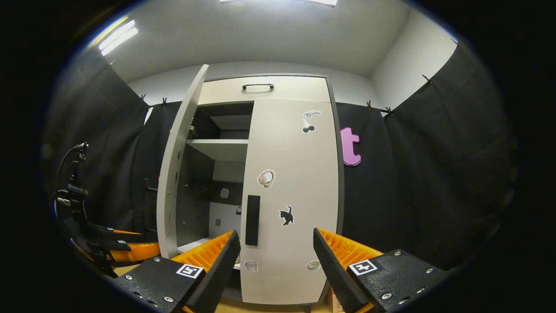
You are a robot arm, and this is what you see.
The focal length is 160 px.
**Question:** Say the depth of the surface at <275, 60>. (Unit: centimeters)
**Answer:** 197.3

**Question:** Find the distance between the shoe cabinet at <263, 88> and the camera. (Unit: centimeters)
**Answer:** 60.9

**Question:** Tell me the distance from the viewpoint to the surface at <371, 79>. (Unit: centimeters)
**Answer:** 191.9

